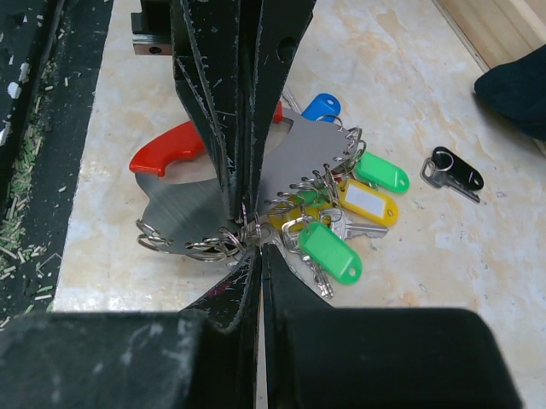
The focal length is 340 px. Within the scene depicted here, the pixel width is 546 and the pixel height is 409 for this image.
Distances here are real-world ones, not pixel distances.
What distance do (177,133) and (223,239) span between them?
0.260 feet

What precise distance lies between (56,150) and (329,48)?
226mm

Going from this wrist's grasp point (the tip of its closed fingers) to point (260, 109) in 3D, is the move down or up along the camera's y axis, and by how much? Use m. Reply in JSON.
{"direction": "up", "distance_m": 0.059}

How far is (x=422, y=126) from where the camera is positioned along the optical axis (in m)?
0.277

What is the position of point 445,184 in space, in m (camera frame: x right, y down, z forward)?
(0.134, -0.018, 0.257)

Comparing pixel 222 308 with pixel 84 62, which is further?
pixel 84 62

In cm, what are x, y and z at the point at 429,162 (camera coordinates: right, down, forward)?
(12.4, -3.6, 26.3)

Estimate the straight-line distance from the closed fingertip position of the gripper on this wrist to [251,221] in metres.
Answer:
0.021

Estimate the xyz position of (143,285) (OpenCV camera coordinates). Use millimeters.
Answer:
(-71, 43, 183)

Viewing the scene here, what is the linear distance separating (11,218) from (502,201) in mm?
346

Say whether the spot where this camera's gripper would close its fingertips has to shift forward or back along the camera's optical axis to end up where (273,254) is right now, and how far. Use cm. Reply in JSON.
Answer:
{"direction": "back", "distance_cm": 2.0}

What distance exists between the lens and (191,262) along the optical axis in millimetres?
193

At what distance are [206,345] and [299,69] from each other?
269 mm

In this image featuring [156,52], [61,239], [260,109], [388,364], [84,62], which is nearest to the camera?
[388,364]

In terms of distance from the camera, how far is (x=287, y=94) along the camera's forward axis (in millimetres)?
256

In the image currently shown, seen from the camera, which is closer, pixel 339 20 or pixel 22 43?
pixel 22 43

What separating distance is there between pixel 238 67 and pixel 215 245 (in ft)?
0.265

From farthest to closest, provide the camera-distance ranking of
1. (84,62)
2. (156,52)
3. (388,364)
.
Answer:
(84,62), (156,52), (388,364)

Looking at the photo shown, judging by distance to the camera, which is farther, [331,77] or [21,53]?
[331,77]

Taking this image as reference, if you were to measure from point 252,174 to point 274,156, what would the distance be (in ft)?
0.174

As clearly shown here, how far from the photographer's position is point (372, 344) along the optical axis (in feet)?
0.106

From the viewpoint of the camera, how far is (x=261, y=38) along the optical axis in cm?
11.7

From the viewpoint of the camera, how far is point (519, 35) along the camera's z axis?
0.288 meters

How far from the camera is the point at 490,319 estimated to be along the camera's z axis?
0.738 feet

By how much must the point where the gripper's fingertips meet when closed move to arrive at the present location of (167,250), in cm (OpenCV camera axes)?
(-4.7, 0.0, 1.1)

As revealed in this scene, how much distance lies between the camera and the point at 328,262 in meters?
0.205

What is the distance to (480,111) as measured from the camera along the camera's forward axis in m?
0.301
